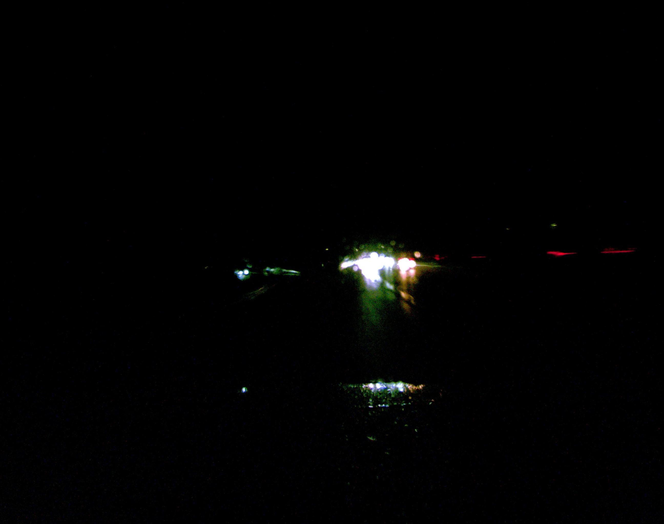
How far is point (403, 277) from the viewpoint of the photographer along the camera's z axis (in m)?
20.4

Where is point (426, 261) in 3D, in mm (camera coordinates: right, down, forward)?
(18819, -615, 47092)

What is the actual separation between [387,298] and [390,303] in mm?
1366

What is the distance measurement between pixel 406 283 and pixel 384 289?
3111 mm

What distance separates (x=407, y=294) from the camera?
10680 millimetres

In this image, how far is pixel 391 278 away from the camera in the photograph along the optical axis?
2015 centimetres

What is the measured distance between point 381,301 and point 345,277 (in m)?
14.9

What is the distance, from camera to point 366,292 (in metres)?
12.3

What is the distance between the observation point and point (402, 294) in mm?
10981

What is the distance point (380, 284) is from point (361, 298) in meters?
4.84

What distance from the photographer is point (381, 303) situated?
29.2 ft

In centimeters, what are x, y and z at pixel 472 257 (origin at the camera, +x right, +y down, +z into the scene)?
(1863, -90, 3124)

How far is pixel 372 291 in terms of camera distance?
485 inches

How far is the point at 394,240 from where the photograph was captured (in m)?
2.95

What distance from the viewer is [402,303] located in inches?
344

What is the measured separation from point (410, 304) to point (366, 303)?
66.3 inches

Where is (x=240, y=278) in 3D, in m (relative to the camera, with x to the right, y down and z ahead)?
(-15.21, 2.28, 38.23)
